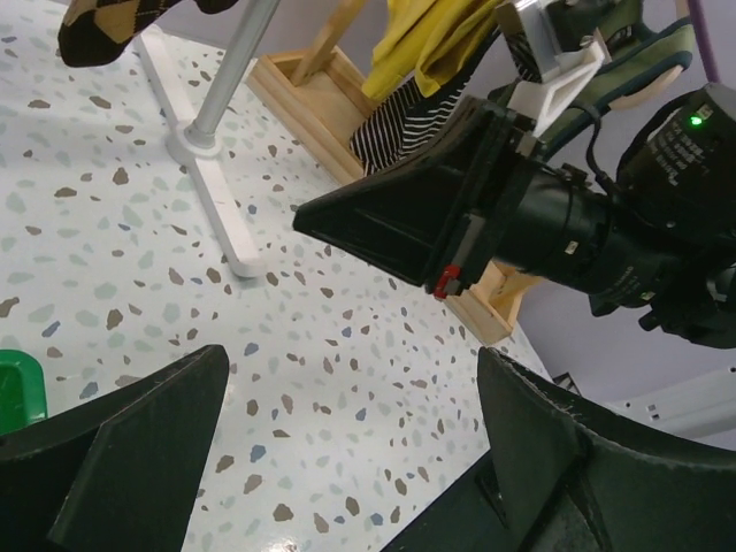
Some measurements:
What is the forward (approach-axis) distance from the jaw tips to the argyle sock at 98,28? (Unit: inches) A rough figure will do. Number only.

12

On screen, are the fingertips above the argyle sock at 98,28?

no

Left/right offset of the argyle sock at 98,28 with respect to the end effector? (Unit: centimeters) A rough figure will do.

left by 21

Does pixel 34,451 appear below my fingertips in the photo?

yes

